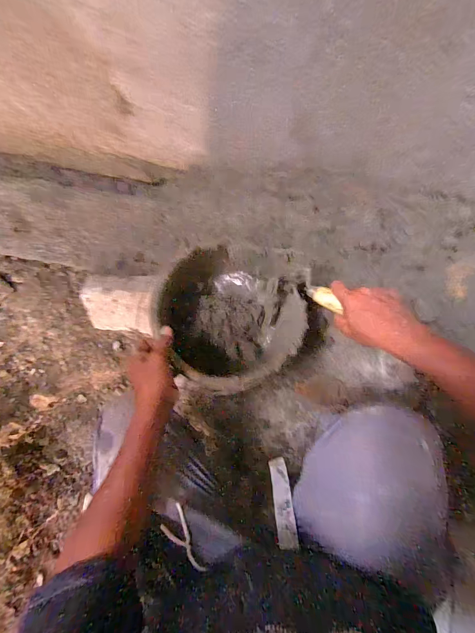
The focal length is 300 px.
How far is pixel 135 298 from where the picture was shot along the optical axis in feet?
2.248

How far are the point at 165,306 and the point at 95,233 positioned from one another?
0.366 meters

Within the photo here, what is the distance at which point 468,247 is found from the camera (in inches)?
24.99

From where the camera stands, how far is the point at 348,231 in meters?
0.649

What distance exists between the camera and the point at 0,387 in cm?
81.4

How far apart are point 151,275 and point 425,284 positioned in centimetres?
62.1

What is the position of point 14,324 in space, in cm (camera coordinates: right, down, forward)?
(-59.7, 2.0, 81.0)

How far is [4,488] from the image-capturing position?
29.96 inches

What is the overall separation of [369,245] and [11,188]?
892 millimetres

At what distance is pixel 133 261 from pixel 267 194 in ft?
1.167

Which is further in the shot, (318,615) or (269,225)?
(269,225)

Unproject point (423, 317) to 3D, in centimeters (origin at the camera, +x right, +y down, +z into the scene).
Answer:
(39.8, 0.2, 64.8)

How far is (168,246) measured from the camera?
0.732 m

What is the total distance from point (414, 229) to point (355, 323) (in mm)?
336

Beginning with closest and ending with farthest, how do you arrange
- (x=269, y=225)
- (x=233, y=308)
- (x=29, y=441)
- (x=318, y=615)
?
(x=318, y=615) < (x=233, y=308) < (x=269, y=225) < (x=29, y=441)

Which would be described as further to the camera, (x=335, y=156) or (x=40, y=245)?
(x=40, y=245)

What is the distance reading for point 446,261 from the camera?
650 mm

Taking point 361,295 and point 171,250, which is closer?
point 361,295

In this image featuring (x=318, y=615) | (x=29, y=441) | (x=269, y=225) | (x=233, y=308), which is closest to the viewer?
(x=318, y=615)

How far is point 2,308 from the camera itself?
818 millimetres

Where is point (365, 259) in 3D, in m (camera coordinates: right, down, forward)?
(0.279, -0.123, 0.658)

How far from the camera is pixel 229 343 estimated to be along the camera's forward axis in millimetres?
583

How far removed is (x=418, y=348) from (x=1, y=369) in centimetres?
97.5
